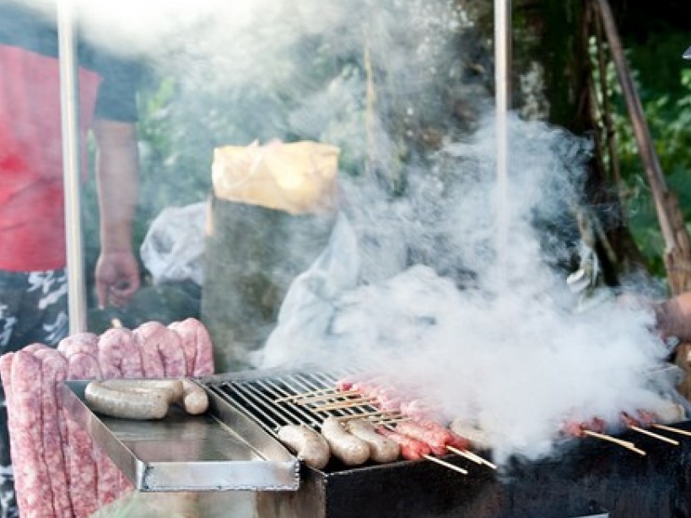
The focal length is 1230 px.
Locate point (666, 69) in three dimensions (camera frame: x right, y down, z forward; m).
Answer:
(3.30, -1.96, 12.58)

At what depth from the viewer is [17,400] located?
3.32 meters

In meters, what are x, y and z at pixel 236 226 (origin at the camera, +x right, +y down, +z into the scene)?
(-0.45, -0.13, 5.24)

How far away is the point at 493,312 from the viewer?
300cm

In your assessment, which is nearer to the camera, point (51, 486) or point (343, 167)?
point (51, 486)

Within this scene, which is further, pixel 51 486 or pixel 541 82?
pixel 541 82

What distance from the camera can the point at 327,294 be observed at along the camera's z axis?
15.4ft

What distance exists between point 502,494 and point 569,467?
0.15 meters

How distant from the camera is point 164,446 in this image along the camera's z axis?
2508 mm

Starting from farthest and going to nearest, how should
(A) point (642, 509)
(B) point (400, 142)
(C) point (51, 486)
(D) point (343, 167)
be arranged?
(D) point (343, 167) > (B) point (400, 142) > (C) point (51, 486) > (A) point (642, 509)

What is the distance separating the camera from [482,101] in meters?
5.81

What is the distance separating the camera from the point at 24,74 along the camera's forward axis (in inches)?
192

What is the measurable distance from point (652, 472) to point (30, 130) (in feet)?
10.5

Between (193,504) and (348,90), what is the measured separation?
6.46 meters

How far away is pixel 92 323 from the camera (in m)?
7.17

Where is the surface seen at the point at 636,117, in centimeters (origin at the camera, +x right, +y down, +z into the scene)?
(157, -76, 657)

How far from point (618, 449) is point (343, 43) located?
7.06 metres

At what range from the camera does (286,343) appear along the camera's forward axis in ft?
14.3

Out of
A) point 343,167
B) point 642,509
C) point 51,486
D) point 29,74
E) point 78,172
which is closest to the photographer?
point 642,509

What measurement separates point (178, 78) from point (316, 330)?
6887 mm

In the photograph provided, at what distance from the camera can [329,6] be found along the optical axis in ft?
28.2

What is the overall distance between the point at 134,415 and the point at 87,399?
192 mm

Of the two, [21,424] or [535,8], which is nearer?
[21,424]
